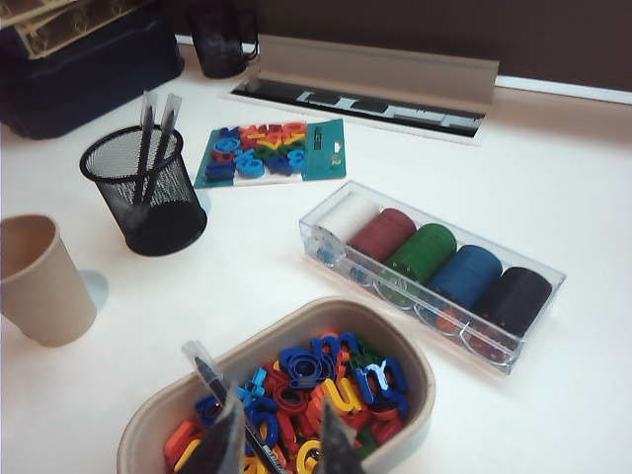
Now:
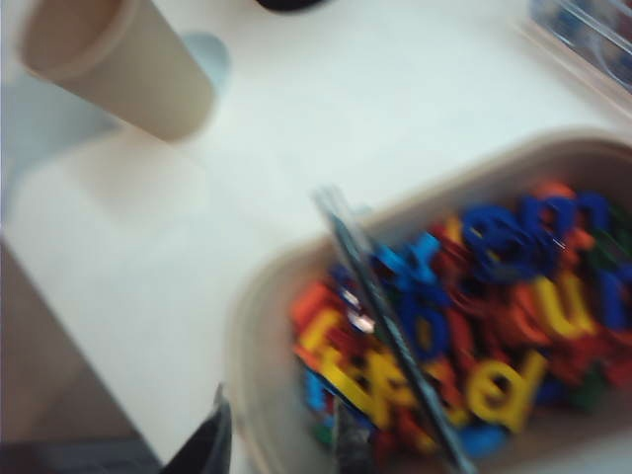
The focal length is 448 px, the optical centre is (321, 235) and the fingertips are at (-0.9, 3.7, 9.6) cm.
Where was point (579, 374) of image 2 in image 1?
[358, 436]
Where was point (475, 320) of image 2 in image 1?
[293, 416]
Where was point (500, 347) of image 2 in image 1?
[309, 431]
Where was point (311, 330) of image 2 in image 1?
[182, 458]
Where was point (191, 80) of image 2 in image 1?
[79, 302]
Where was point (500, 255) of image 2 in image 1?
[303, 372]
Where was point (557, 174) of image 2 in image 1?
[327, 325]
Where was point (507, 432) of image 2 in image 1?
out of view
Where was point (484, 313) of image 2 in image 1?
[298, 410]
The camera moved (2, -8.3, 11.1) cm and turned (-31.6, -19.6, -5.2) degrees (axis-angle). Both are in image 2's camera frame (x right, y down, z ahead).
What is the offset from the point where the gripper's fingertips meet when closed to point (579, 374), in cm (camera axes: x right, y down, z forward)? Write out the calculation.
In image 1: (358, 436)
Lens distortion: small
Without the rotation = (358, 436) rotated by (31.6, 19.6, 5.2) degrees = (509, 190)
Parallax in y = 190 − 374 = -184 px
Pixels from centre = 190 − 235 = -45 px
Depth = (focal length × move down − pixels from centre × move ahead) ÷ parallax = (448 × (-8.3) − (-45) × 11.1) ÷ (-184) = (-3718.4 − (-499.5)) ÷ (-184) = -3218.9 ÷ (-184) = 17.5 cm
Right of the camera = (x − centre x) × depth ÷ focal length = (579 − 321) × 17.5 ÷ 448 = 10.1 cm
Down from the camera = (y − centre y) × depth ÷ focal length = (374 − 235) × 17.5 ÷ 448 = 5.4 cm
Offset = (right, down, depth) − fingertips = (10.1, 5.4, 17.5) − (-0.9, 3.7, 9.6) = (11.0, 1.7, 7.9) cm
Between the fingers? no
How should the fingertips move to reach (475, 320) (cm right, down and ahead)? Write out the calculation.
In image 1: (293, 416)
Lens distortion: small
Without the rotation = (293, 416) rotated by (31.6, 19.6, 5.2) degrees = (446, 163)
Parallax in y = 163 − 320 = -157 px
Pixels from centre = 163 − 235 = -72 px
Depth = (focal length × move down − pixels from centre × move ahead) ÷ parallax = (448 × (-8.3) − (-72) × 11.1) ÷ (-157) = (-3718.4 − (-799.2)) ÷ (-157) = -2919.2 ÷ (-157) = 18.6 cm
Right of the camera = (x − centre x) × depth ÷ focal length = (475 − 321) × 18.6 ÷ 448 = 6.4 cm
Down from the camera = (y − centre y) × depth ÷ focal length = (320 − 235) × 18.6 ÷ 448 = 3.5 cm
Offset = (right, down, depth) − fingertips = (6.4, 3.5, 18.6) − (-0.9, 3.7, 9.6) = (7.3, -0.2, 9.0) cm
Between the fingers? no
